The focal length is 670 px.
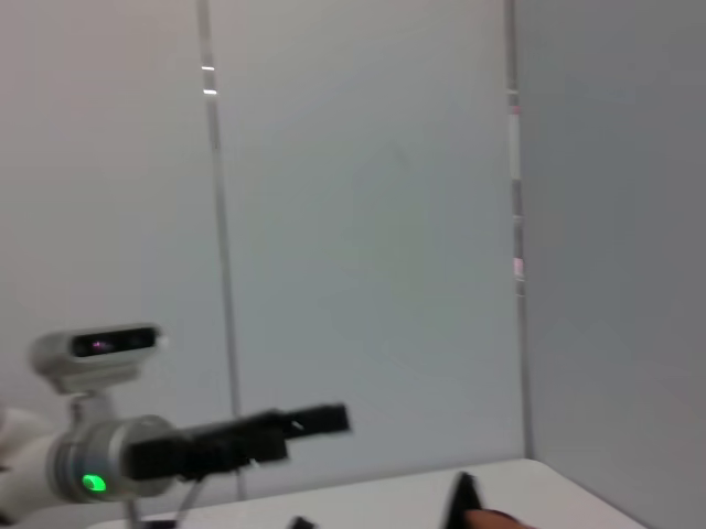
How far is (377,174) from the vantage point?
82.1 centimetres

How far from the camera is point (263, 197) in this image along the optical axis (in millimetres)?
788

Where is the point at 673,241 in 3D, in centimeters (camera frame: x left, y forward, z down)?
(-30.1, 64.9, -2.4)

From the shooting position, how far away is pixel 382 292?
2.729ft

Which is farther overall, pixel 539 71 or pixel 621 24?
pixel 539 71

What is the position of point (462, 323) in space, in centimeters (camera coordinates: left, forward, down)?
(-13.2, 86.1, 7.3)

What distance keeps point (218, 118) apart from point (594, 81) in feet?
1.378

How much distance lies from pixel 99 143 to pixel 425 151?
380mm

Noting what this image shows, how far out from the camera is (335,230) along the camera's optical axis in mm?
812

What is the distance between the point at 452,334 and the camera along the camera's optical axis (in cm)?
85.8

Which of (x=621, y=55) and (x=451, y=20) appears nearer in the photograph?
(x=621, y=55)

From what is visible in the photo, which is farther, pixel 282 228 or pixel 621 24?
pixel 282 228

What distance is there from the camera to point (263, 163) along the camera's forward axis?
0.786 metres

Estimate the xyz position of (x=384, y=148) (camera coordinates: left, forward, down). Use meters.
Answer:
(-0.030, 0.822, -0.146)

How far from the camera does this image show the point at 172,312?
771mm

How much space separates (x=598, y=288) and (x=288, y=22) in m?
0.469

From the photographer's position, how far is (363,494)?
2.615 feet

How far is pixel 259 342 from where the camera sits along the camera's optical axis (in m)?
0.798

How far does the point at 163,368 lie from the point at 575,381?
1.602 feet

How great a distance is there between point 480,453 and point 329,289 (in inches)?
11.73

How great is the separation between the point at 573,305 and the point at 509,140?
8.94 inches
